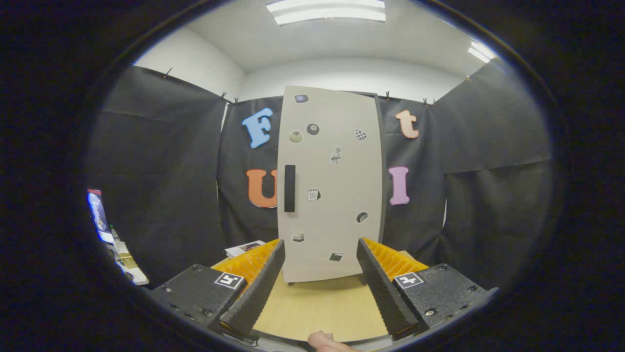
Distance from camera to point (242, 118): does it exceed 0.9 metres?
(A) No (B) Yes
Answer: B
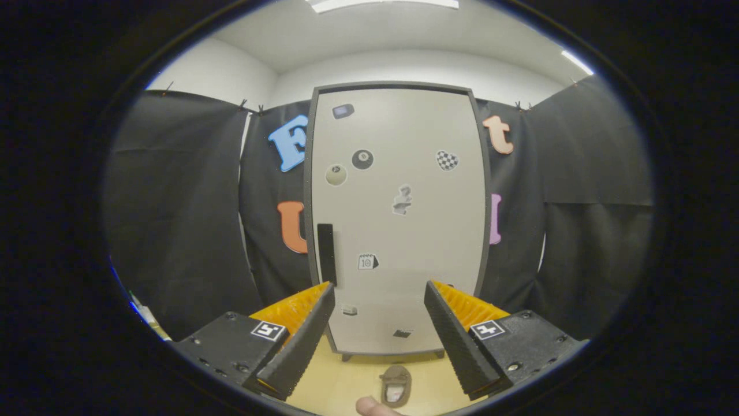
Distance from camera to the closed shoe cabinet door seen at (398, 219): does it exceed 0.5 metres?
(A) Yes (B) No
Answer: B
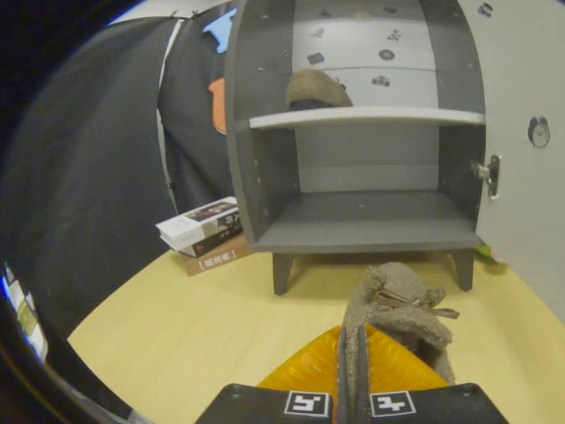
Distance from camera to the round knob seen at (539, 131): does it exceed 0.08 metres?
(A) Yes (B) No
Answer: A
